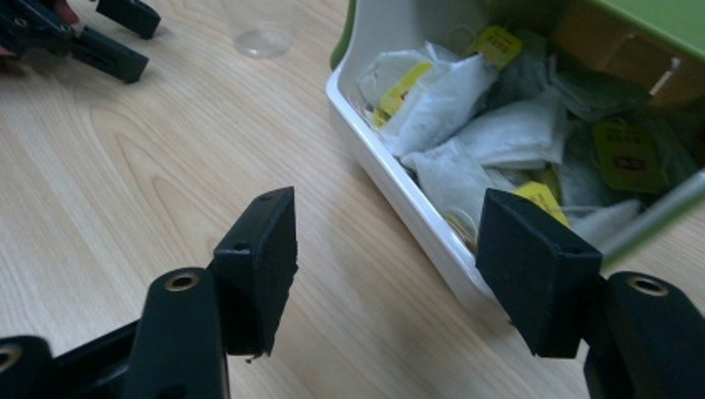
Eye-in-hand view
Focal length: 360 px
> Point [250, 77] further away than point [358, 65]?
yes
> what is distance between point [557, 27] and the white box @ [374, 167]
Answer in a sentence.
The distance from point [557, 27] to the white box @ [374, 167] is 142 mm.
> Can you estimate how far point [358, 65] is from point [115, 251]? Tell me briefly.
Point [115, 251] and point [358, 65] sit about 154 mm from each other.
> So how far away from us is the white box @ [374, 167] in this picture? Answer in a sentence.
The distance between the camera and the white box @ [374, 167] comes out to 155 mm.
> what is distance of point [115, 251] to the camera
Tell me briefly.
The image puts point [115, 251] at a depth of 182 mm.
